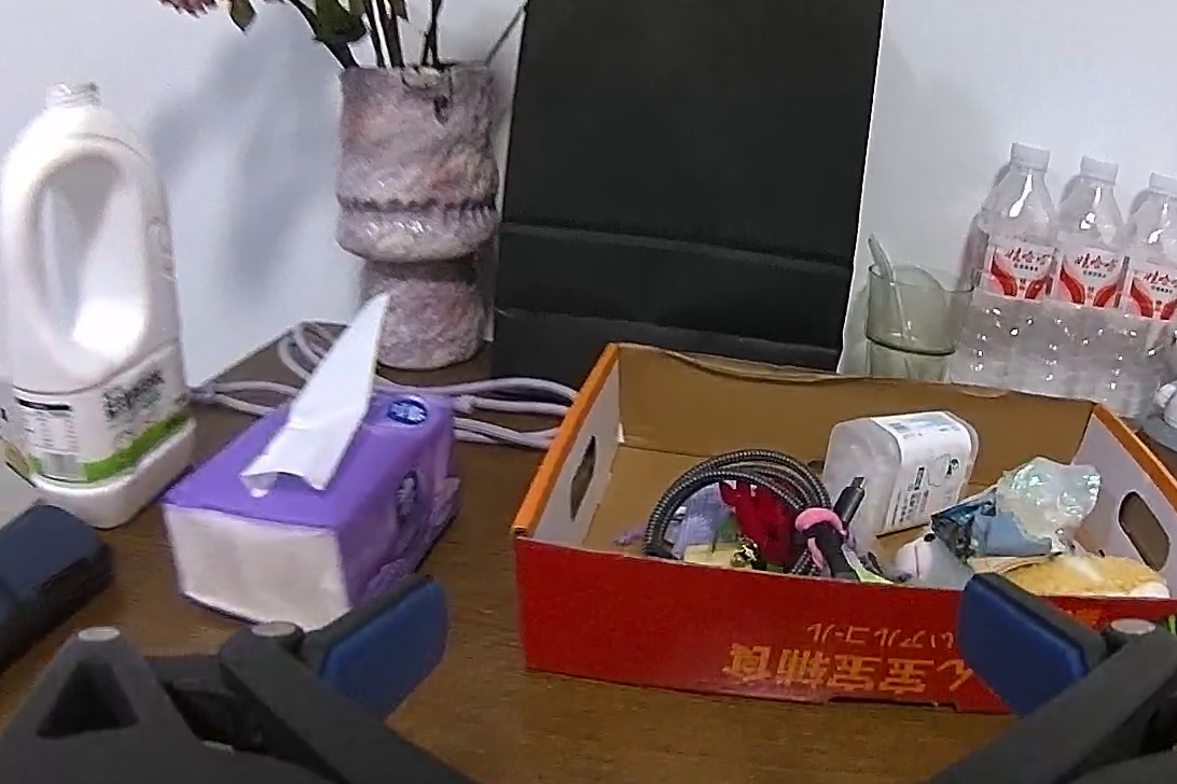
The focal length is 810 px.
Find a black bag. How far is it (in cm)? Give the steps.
Location: (693, 156)
Opposite edges: (506, 157), (862, 196)
Size in the image = √((862 - 506)² + (196 - 157)²) = 358 px
True size ≈ 25.0 cm
Distance = focal length · true size / size in the image = 810 · 25.0 / 358 = 56.6 cm
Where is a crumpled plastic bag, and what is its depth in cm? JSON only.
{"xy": [1042, 494], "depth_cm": 42.0}
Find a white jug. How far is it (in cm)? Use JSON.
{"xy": [94, 307], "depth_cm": 35.8}
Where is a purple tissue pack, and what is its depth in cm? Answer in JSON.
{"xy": [320, 512], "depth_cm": 30.0}
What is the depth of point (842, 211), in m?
0.54
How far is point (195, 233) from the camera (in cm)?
71.9
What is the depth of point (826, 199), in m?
0.54
